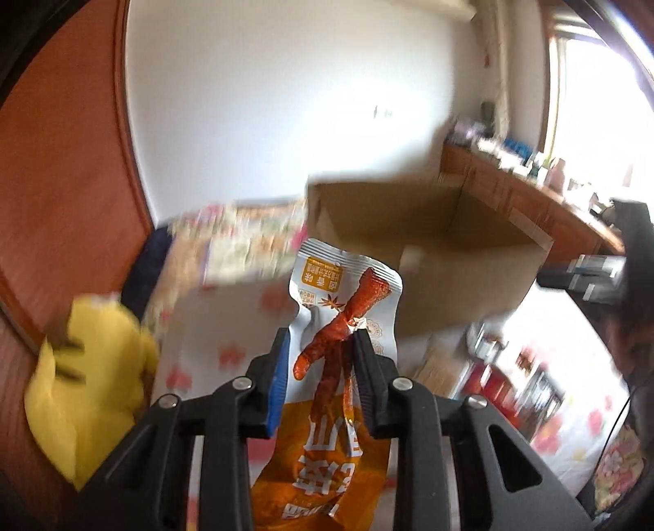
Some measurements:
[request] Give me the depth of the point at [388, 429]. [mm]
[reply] 63 millimetres
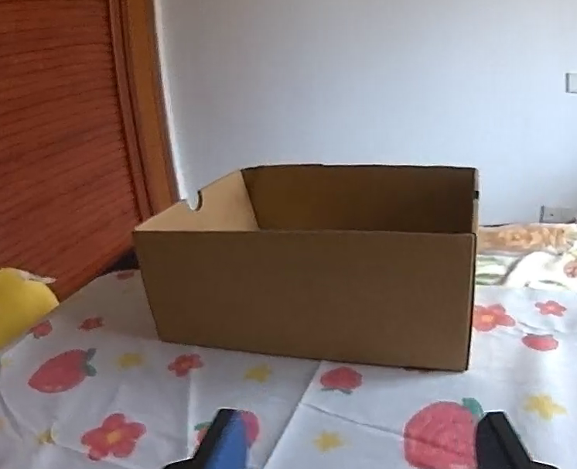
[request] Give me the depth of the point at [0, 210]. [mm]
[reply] 885 millimetres
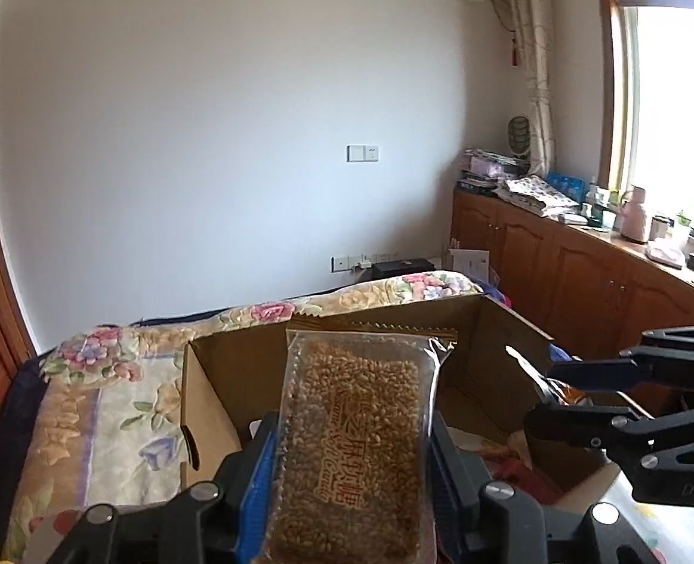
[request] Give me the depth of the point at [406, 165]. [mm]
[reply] 1933 millimetres
